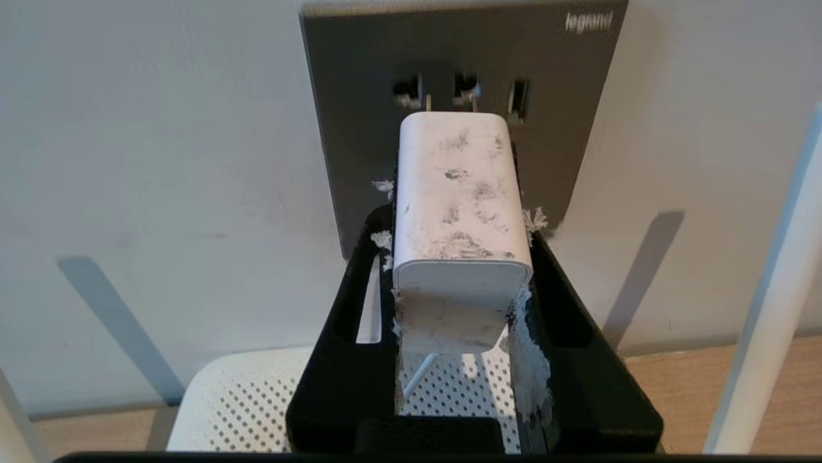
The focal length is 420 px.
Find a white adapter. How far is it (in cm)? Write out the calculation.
Location: (463, 271)
Opposite edges: (395, 232), (525, 232)
Span in the image = 525 - 395 = 130 px
True span ~ 2.8 cm
Depth = focal length * true span / span in the image = 420 * 2.8 / 130 = 9.0 cm
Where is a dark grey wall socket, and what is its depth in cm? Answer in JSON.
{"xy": [509, 60], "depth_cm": 11.0}
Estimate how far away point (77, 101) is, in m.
0.117
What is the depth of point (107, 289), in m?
0.168
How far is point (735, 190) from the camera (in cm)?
15.8
